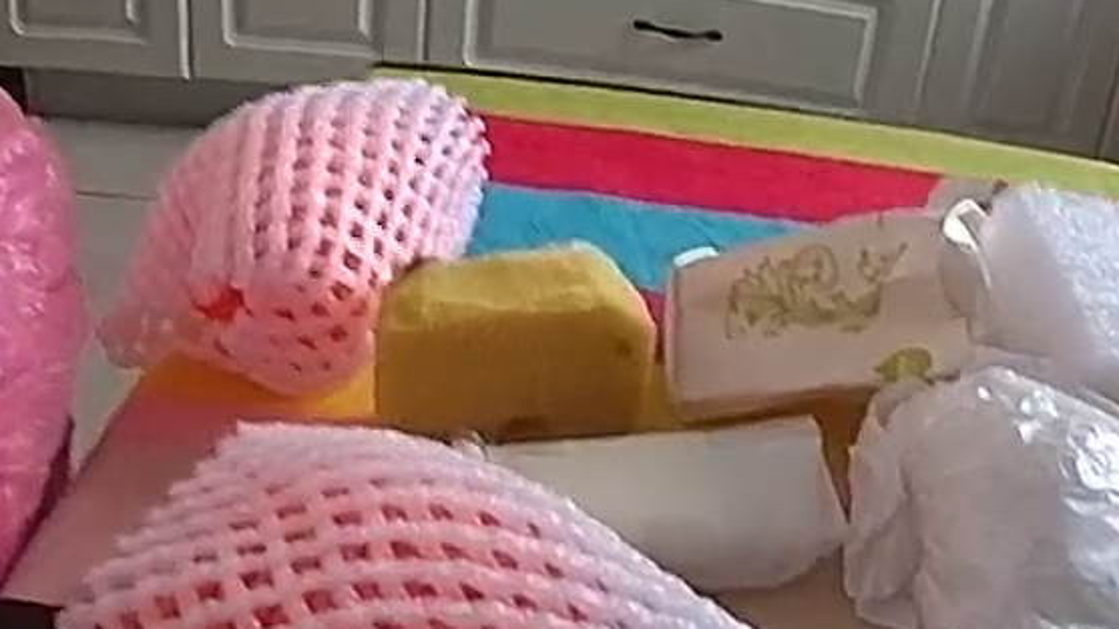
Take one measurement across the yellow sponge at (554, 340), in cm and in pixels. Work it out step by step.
Physical size: about 6.7 cm
Edge pixels: (376, 346), (654, 338)
Apparent size = sqrt((654 - 376)^2 + (346 - 338)^2) = 278 px
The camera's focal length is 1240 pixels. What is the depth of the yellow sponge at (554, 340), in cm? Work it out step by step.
Distance = focal length * physical size / apparent size = 1240 * 6.7 / 278 = 29.9 cm
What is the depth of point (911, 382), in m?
0.289
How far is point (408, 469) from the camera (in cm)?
22.6
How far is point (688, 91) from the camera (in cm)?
178.0
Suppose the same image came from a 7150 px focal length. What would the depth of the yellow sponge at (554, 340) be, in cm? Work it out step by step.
Distance = focal length * physical size / apparent size = 7150 * 6.7 / 278 = 172.3 cm
